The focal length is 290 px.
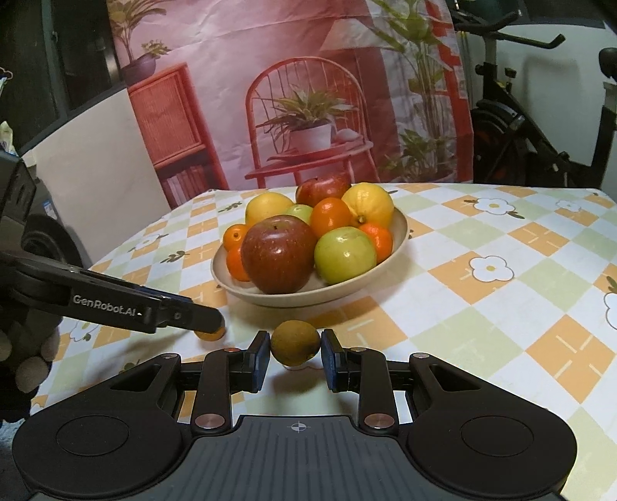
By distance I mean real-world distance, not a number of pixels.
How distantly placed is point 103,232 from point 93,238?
6.5cm

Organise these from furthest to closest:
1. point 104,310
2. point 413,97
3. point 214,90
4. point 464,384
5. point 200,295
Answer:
point 413,97
point 214,90
point 200,295
point 104,310
point 464,384

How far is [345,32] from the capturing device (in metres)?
0.71

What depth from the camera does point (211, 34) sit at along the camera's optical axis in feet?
2.10

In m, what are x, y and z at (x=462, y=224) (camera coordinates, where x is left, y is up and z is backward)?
(-0.180, 0.049, -0.270)

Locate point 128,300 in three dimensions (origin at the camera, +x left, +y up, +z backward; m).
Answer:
(0.084, -0.015, -0.128)

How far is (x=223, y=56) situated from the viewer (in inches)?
26.99

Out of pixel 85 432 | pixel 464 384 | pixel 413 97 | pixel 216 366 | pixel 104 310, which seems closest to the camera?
pixel 85 432

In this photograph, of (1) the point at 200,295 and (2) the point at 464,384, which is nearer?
(2) the point at 464,384

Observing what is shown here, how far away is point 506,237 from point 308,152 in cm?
78.4

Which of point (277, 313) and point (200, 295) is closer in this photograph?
point (277, 313)

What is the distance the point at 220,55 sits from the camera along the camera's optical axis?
0.68m

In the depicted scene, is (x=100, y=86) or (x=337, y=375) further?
(x=100, y=86)

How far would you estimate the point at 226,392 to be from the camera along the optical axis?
0.230ft

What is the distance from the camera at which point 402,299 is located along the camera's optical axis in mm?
204

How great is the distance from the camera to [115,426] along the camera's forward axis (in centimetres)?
4.7

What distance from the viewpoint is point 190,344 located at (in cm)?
22.1

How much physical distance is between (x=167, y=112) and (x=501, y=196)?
886 millimetres

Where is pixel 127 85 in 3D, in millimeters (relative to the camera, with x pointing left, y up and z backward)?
(529, 579, -651)

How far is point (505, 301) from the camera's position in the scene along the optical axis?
6.60 inches

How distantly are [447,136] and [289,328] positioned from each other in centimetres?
116.6

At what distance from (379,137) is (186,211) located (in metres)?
0.73

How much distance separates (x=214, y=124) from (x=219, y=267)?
0.70 metres
